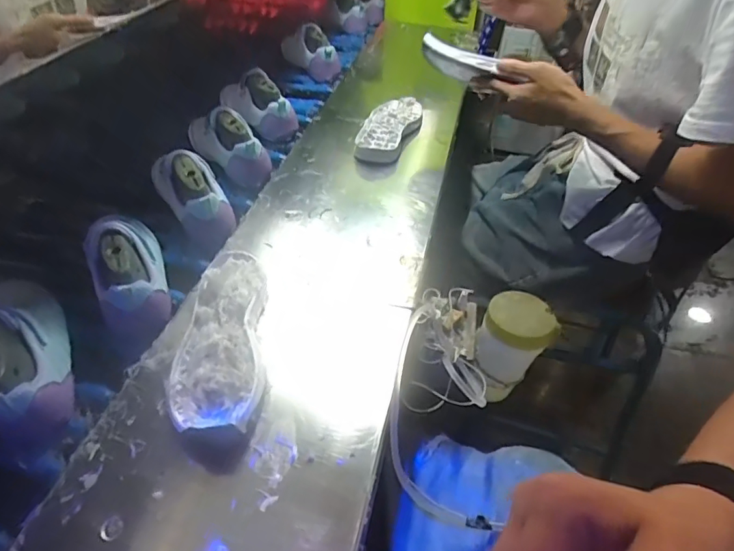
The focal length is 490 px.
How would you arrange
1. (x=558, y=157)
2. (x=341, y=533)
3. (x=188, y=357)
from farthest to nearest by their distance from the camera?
(x=558, y=157) > (x=188, y=357) > (x=341, y=533)

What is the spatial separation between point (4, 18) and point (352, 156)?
0.642 meters

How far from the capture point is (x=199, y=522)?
36.5 centimetres

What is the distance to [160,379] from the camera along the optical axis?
45.4cm

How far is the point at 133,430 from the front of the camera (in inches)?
16.54

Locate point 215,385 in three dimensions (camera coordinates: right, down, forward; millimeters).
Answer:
(-126, 91, 409)

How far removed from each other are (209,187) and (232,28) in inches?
34.35

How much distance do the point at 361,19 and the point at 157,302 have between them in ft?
3.292

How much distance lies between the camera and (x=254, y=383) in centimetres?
43.0

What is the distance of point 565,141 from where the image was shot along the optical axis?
0.823 m

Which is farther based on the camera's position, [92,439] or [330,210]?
[330,210]

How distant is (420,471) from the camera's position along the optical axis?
532 millimetres

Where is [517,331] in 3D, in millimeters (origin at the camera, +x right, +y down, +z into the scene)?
(161, 59, 528)

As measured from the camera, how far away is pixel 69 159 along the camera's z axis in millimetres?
797

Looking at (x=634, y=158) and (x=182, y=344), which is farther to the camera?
(x=634, y=158)

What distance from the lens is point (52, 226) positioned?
0.672 metres

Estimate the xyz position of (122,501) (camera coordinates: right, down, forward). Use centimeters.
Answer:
(-18.7, 17.3, 37.9)

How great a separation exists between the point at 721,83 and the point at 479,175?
0.564 meters

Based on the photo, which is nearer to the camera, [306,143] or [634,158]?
[634,158]

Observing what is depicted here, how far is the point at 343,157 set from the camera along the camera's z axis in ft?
2.485

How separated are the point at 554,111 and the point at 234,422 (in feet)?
1.783

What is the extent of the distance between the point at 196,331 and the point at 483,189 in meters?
0.734

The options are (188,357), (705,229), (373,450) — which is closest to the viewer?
(373,450)
